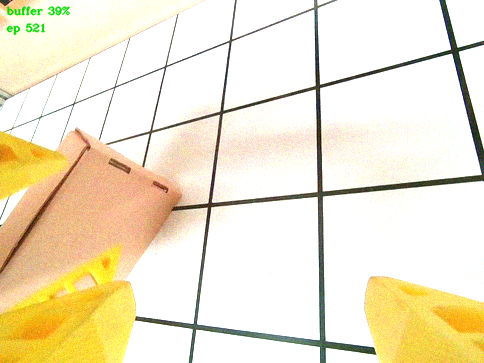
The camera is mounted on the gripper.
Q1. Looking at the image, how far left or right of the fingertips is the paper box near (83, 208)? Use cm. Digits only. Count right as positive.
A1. -11.9

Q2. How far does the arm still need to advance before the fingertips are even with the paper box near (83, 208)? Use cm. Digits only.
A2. 12.0

